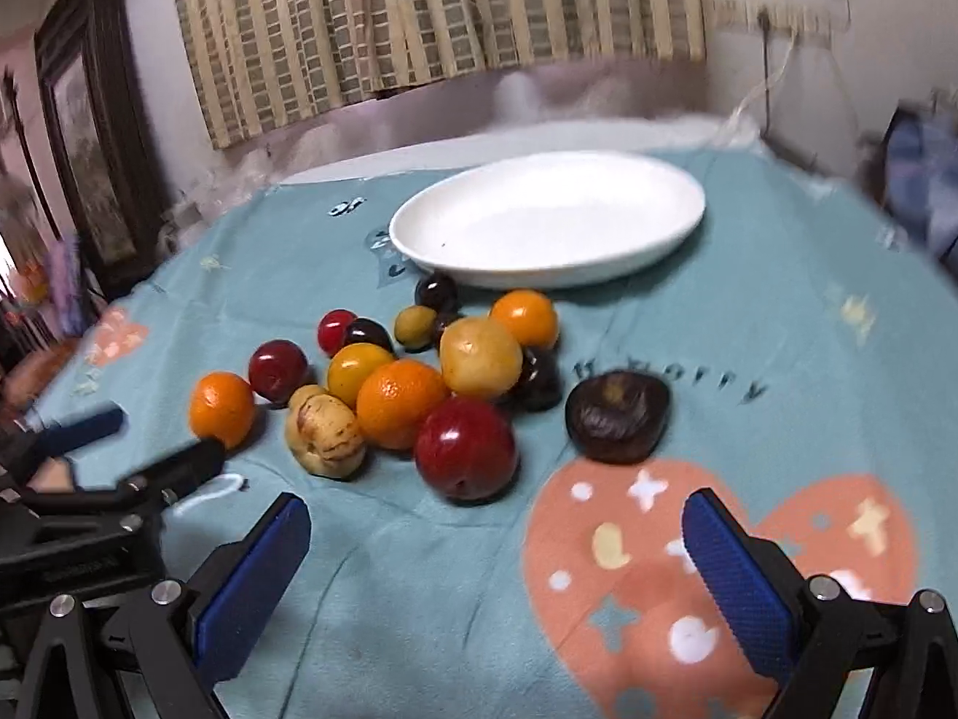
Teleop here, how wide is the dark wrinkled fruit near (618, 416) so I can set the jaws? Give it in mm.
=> 44 mm
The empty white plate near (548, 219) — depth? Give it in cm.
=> 37.5 cm
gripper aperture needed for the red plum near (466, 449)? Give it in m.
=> 0.041 m
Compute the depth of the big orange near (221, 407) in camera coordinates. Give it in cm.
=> 21.4 cm
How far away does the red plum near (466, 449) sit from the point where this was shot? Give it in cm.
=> 16.7 cm
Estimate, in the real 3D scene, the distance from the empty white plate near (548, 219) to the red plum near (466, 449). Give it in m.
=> 0.268 m
